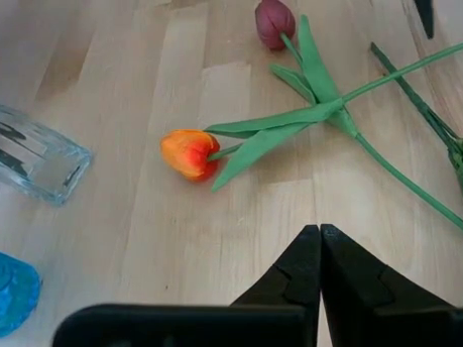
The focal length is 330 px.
> Would a ruler show the orange tulip as wider than 2 inches?
Nope
> How far into the scene is the orange tulip, counting from the camera? Tell me briefly.
I'd estimate 9.1 inches.
